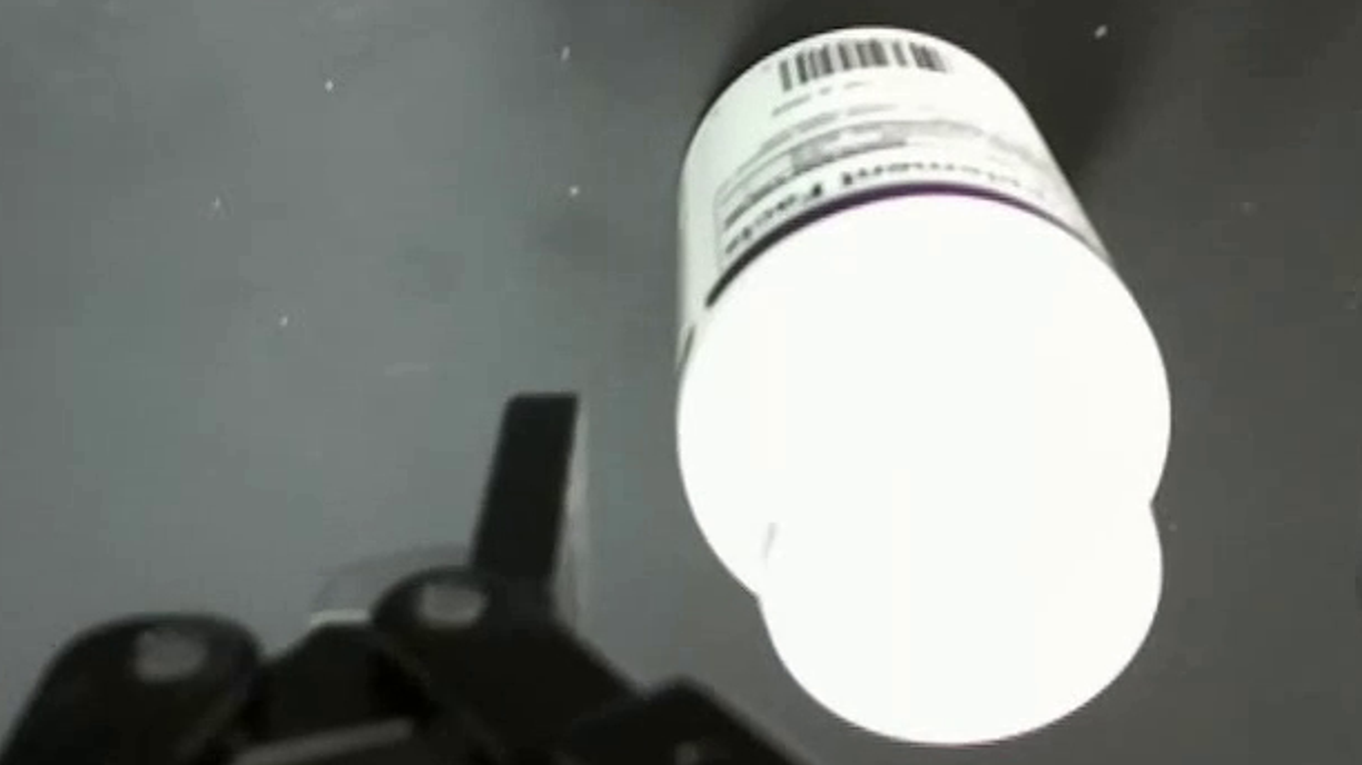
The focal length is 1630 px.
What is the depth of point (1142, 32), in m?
0.243
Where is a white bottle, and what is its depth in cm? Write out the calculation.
Pixel: (920, 365)
Opposite edges: (677, 386), (1165, 386)
Span in the image = 1165 - 677 = 488 px
Actual span ≈ 5.4 cm
Distance from the camera = focal length · actual span / span in the image = 1630 · 5.4 / 488 = 18.0 cm
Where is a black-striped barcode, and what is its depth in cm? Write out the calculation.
Pixel: (831, 58)
Opposite edges: (777, 70), (936, 50)
Span in the image = √((936 - 777)² + (70 - 50)²) = 160 px
Actual span ≈ 2.2 cm
Distance from the camera = focal length · actual span / span in the image = 1630 · 2.2 / 160 = 22.4 cm
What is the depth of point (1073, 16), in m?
0.242
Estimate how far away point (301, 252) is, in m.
0.257
